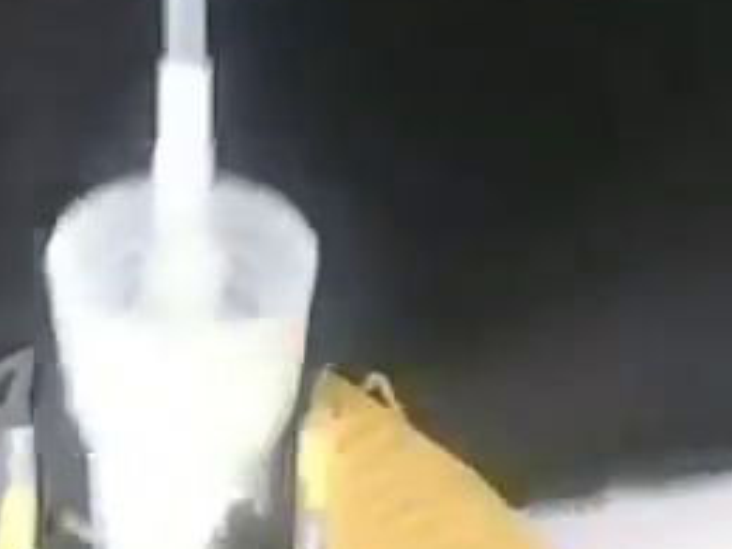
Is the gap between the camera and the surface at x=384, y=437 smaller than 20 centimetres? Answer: Yes.
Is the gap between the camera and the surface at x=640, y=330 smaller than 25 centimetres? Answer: Yes.
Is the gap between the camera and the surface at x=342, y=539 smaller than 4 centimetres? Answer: No.
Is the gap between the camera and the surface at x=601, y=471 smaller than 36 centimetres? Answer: Yes.
